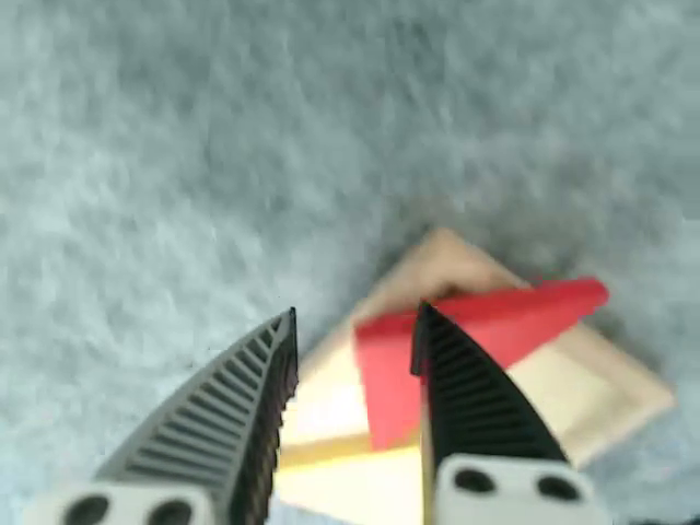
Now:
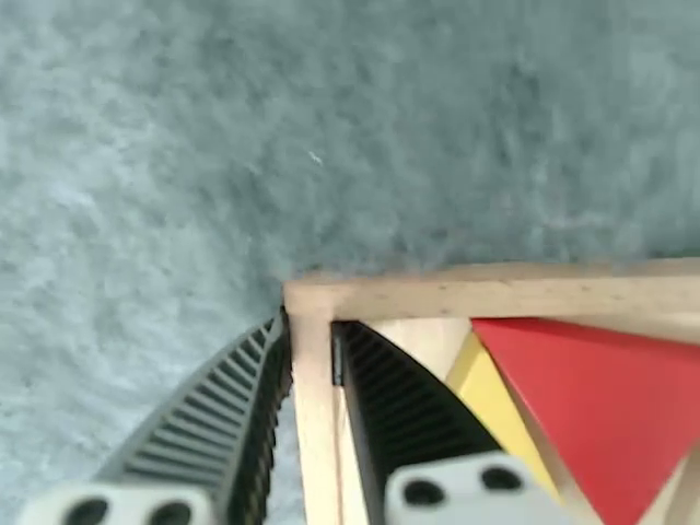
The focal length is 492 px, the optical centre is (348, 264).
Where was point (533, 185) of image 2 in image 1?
[445, 119]
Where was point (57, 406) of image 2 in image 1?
[97, 386]
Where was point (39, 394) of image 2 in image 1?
[79, 379]
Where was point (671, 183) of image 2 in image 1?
[572, 87]
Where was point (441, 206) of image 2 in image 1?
[367, 155]
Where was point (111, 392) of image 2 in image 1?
[136, 366]
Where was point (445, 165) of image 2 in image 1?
[361, 120]
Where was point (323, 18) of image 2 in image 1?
[214, 16]
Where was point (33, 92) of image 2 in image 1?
out of view
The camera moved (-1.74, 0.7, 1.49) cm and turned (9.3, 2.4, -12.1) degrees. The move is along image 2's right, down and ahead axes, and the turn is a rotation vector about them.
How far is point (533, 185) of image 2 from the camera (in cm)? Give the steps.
Match in image 1: (445, 119)
Lens distortion: small
Corrected for the turn = (445, 119) rotated by (-9.3, -2.4, 12.1) degrees = (440, 223)
Parallax in x = 440 - 533 = -93 px
Pixels from centre = 440 - 348 = 92 px
Depth = (focal length * move right - pixels from centre * move ahead) / parallax = (492 * (-1.74) - 92 * 1.49) / (-93) = (-856.08 - 137.08) / (-93) = -993.16 / (-93) = 10.7 cm
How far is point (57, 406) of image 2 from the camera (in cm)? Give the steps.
Match in image 1: (97, 386)
Lens distortion: small
Corrected for the turn = (97, 386) rotated by (-9.3, -2.4, 12.1) degrees = (27, 415)
Parallax in x = 27 - 57 = -30 px
Pixels from centre = 27 - 348 = -321 px
Depth = (focal length * move right - pixels from centre * move ahead) / parallax = (492 * (-1.74) - (-321) * 1.49) / (-30) = (-856.08 - (-478.29)) / (-30) = -377.79 / (-30) = 12.6 cm
